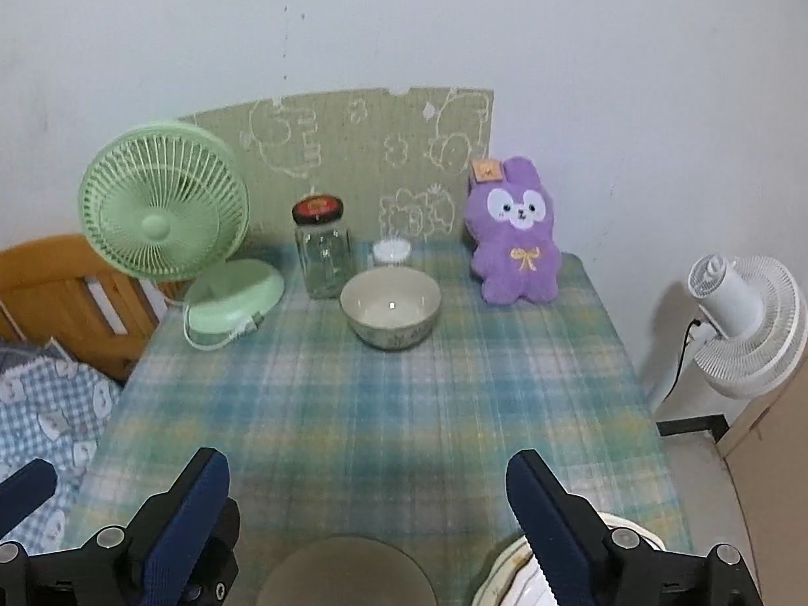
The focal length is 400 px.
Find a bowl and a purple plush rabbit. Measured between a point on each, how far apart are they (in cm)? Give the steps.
Bowl: pixel (389, 306), depth ≈ 53.5 cm
Purple plush rabbit: pixel (509, 214), depth ≈ 52.5 cm
Gap in the image plane ≈ 21.6 cm
Depth gap = 53.5 − 52.5 = 1.0 cm
Distance = √(gap in the image plane² + depth gap²) = √(21.6² + 1.0²) = 21.6 cm
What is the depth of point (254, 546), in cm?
35.2
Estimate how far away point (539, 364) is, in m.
0.484
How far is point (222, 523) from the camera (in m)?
0.114
